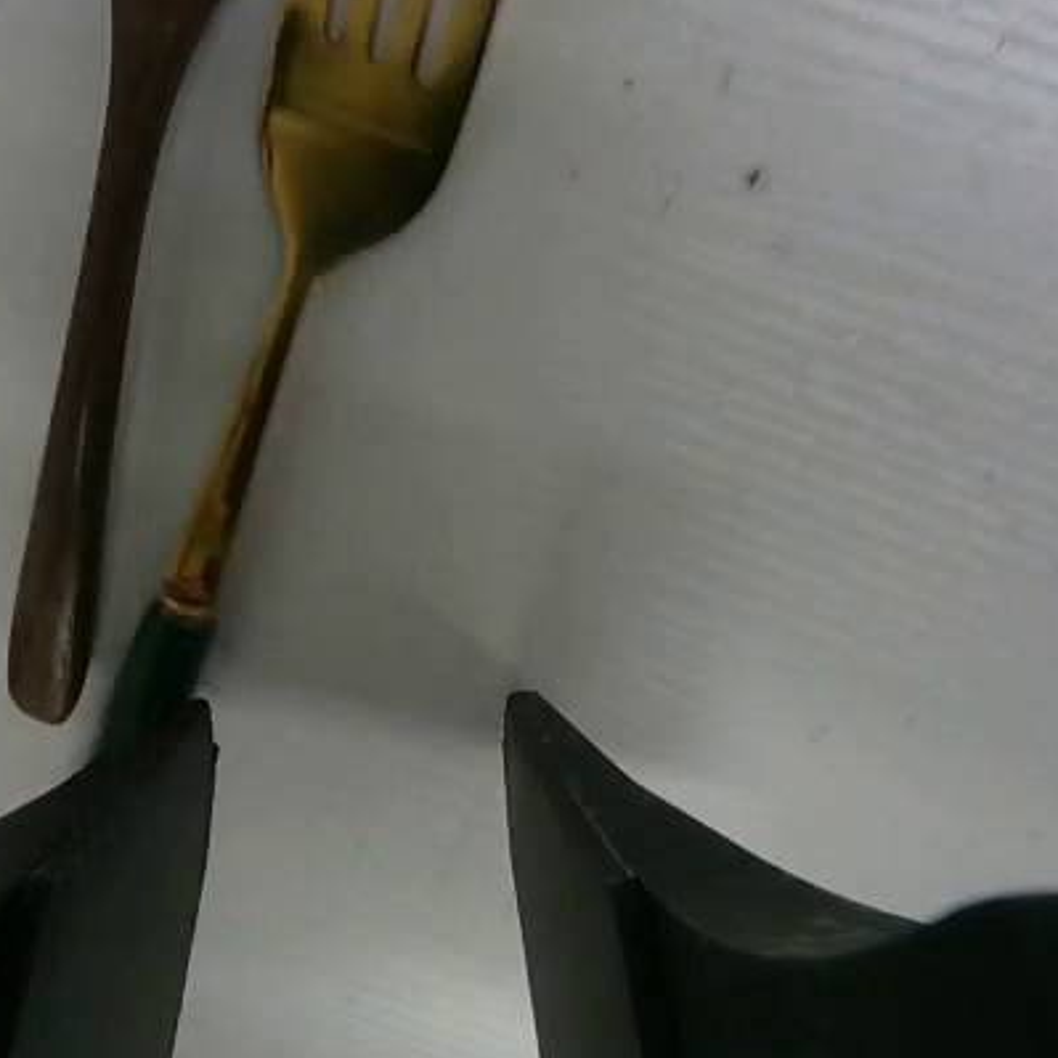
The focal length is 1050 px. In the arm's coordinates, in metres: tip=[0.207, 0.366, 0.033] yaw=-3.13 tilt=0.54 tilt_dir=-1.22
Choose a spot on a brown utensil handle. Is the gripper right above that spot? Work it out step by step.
Brown utensil handle: at (51, 640)
Spot straight below the gripper: (370, 691)
Error right in the image ~ -0.048 m
Error up in the image ~ 0.008 m
Image right, in the arm's axes = (cos(yaw), sin(yaw)) = (cos(-3.13), sin(-3.13)) = (-1.000, -0.012)
Image up, in the arm's axes = (-sin(yaw), cos(yaw)) = (0.012, -1.000)
Move = error right * image right + error up * image up = -0.048 * (-1.000, -0.012) + 0.008 * (0.012, -1.000) = (0.048, -0.007) m
Goal = tip + move = (0.207, 0.366) + (0.048, -0.007) = (0.255, 0.359) m
Length of the move = sqrt(0.048**2 + (-0.007)**2) = 0.049 m
Lined up (within 0.02 m)? 0.049 >= 0.02, so no
